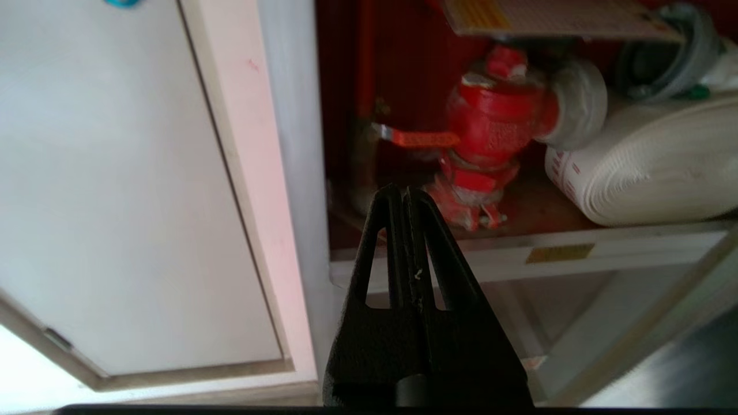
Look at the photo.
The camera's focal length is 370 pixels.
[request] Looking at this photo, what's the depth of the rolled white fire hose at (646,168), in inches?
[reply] Approx. 18.3 in
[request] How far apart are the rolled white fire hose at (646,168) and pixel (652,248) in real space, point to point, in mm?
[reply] Approx. 150 mm
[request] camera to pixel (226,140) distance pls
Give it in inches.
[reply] Approx. 23.0 in
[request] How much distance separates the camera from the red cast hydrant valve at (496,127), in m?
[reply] Approx. 0.405 m
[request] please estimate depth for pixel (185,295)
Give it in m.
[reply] Approx. 0.853 m
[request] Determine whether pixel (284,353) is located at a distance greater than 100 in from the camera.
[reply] No
